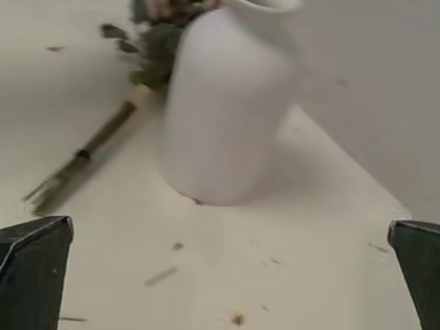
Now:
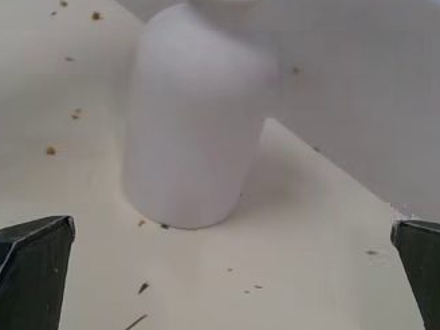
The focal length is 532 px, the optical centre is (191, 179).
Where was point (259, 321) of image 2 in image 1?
[271, 291]
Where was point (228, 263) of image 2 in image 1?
[252, 240]
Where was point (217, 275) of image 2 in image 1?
[241, 249]
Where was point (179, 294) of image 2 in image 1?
[205, 259]
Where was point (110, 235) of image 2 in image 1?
[154, 203]
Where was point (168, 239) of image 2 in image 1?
[202, 213]
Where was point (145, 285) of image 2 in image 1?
[178, 247]
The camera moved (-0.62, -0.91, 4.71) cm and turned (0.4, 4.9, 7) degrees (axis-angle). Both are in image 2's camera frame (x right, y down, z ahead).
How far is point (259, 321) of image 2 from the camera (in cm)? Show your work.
In image 1: (271, 291)
Lens distortion: small
With the camera's turn undone = (271, 291) rotated by (-0.4, -4.9, -7) degrees = (238, 286)
Parallax in y = 286 - 321 = -35 px
Pixels from centre = 286 - 179 = 107 px
Depth = (focal length * move down - pixels from centre * move ahead) / parallax = (532 * (-0.91) - 107 * 4.71) / (-35) = (-484.12 - 503.97) / (-35) = -988.09 / (-35) = 28.2 cm
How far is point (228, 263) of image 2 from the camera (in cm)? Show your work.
In image 1: (252, 240)
Lens distortion: small
With the camera's turn undone = (252, 240) rotated by (-0.4, -4.9, -7) degrees = (214, 238)
Parallax in y = 238 - 263 = -25 px
Pixels from centre = 238 - 179 = 59 px
Depth = (focal length * move down - pixels from centre * move ahead) / parallax = (532 * (-0.91) - 59 * 4.71) / (-25) = (-484.12 - 277.89) / (-25) = -762.01 / (-25) = 30.5 cm
